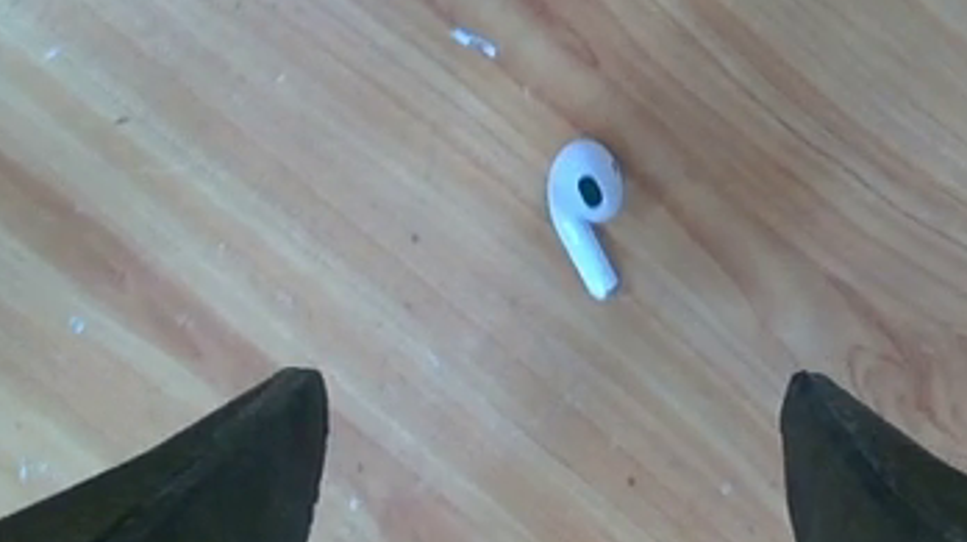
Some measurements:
**fingertips to the white earbud at (584, 190), forward component along the gripper's axis only?
A: 3 centimetres B: 6 centimetres C: 2 centimetres**
B

